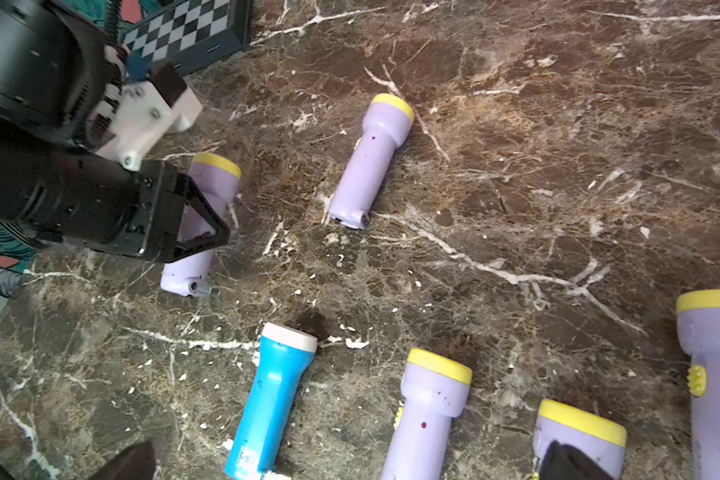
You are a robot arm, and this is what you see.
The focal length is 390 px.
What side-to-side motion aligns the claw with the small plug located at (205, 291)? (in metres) Left: 0.142 meters
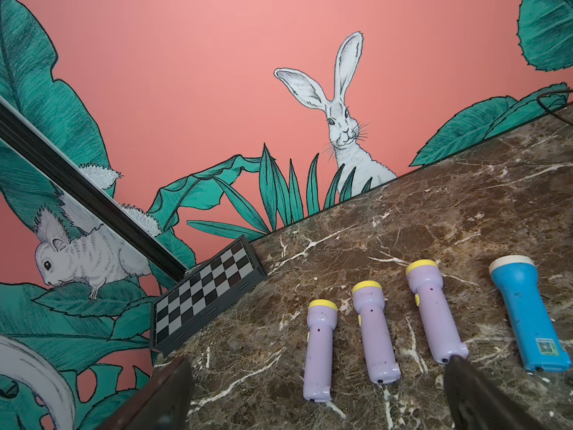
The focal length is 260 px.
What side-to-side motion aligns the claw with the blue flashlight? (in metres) Right: 0.235 meters
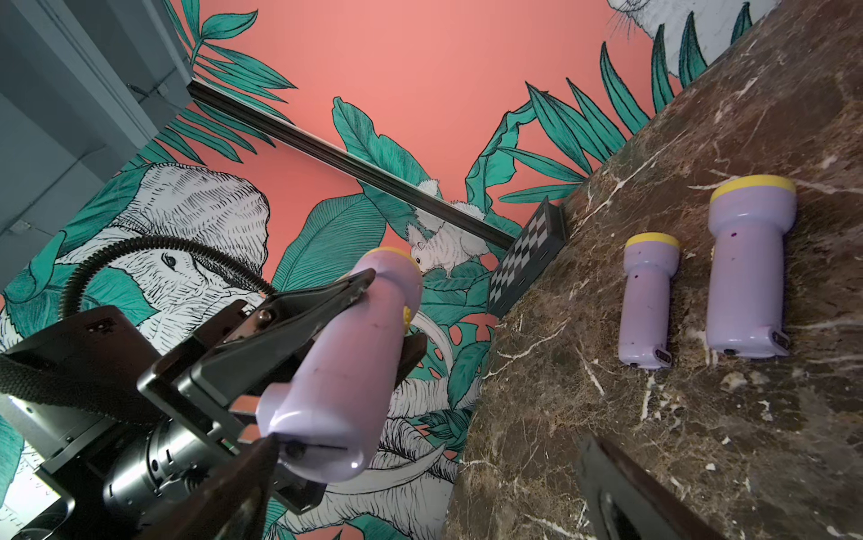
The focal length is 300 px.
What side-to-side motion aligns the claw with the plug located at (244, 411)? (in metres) Left: 0.081 meters
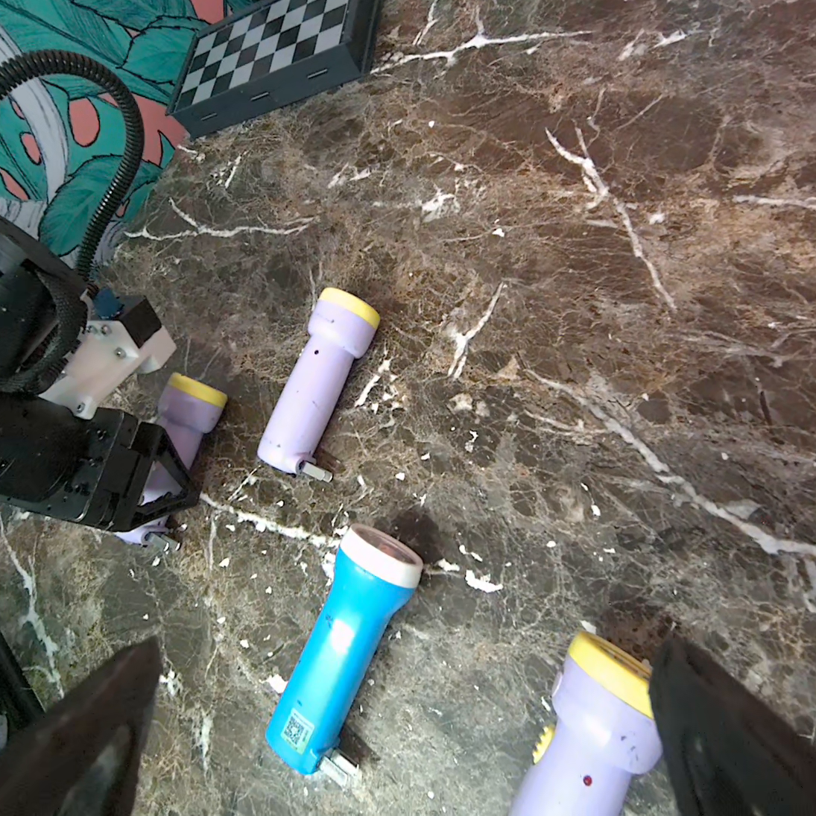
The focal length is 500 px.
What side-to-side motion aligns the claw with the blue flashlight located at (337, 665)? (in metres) Left: 0.036 meters
